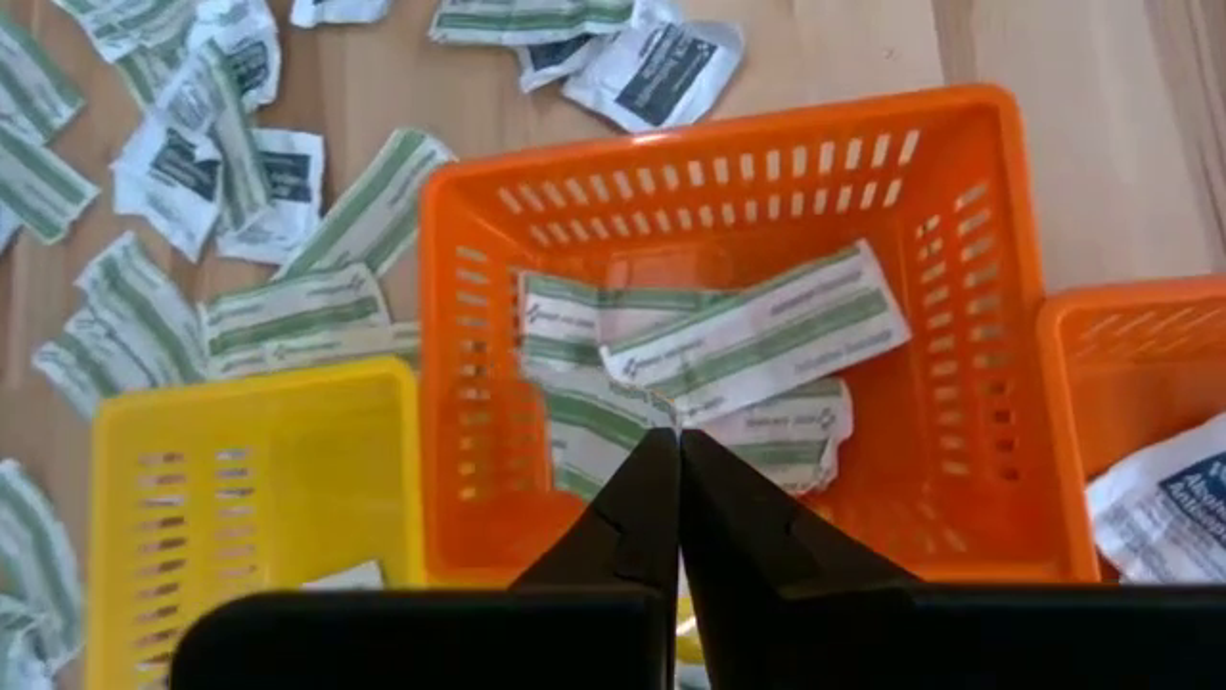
the green-and-white strip packet at [811, 322] - width - 3.3 cm
the green-and-white strip packet at [811, 322] distance to camera - 18.5 cm
dist the orange basket at [700, 207] to the green-and-white strip packet at [811, 322] - 4.9 cm
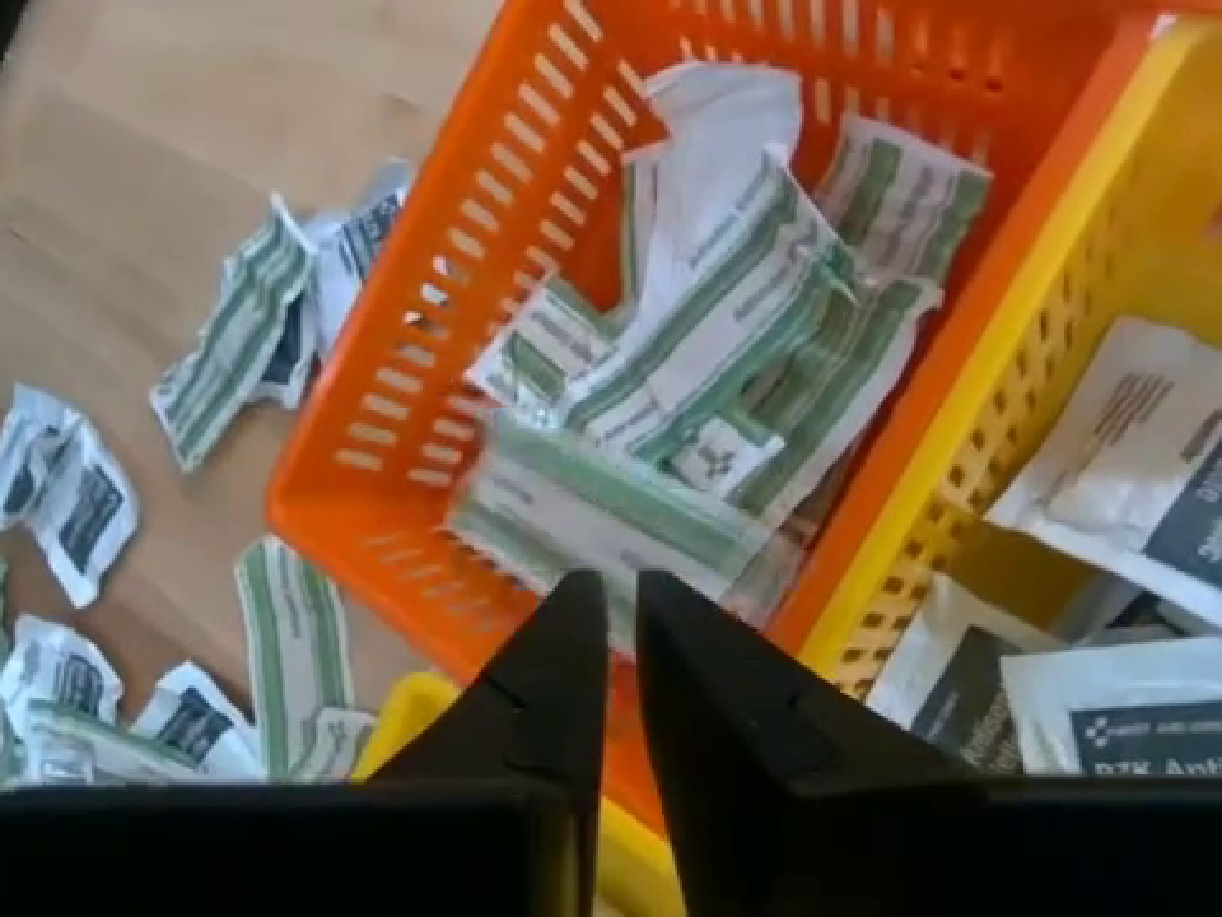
the green-and-white strip packet at [905, 192] distance to camera - 16.5 cm
dist the green-and-white strip packet at [905, 192] to the green-striped packet at [294, 610] - 19.5 cm
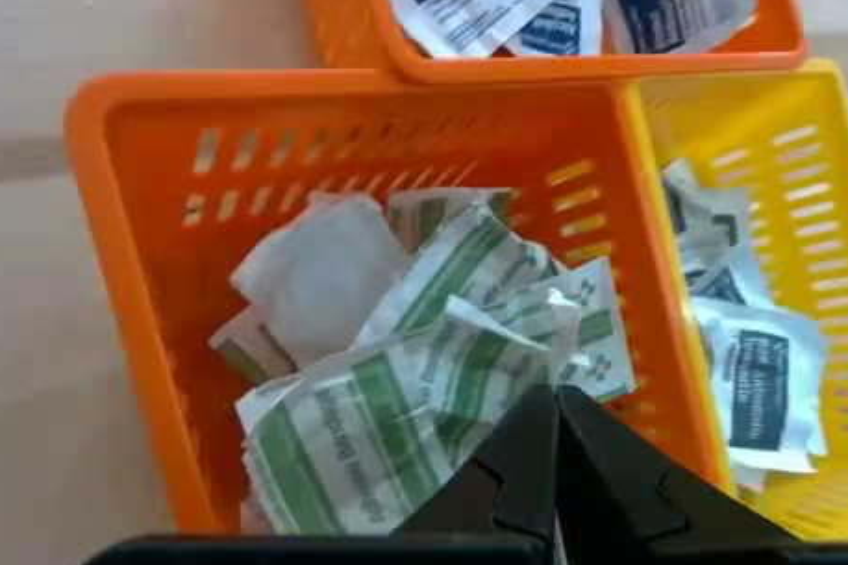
the orange basket at [358, 34] distance to camera - 12.0 cm
dist the orange basket at [358, 34] to the white towelette packet at [313, 278] - 5.0 cm
